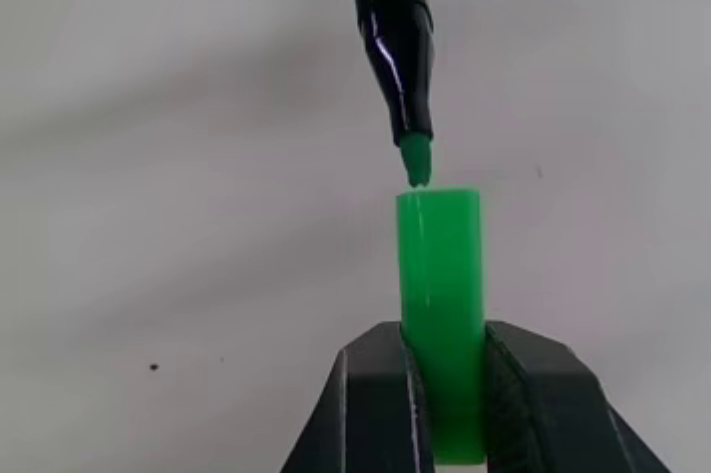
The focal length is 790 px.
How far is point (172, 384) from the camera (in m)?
0.180
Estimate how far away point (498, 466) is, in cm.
8.5
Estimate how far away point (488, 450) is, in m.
0.091
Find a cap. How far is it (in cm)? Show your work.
Position in the image: (444, 292)
Edge pixels: (438, 187), (448, 463)
Size in pixels = √((448 - 438)² + (463 - 187)²) = 276 px
Real size ≈ 3.4 cm
Depth = focal length · real size / size in pixels = 790 · 3.4 / 276 = 9.7 cm
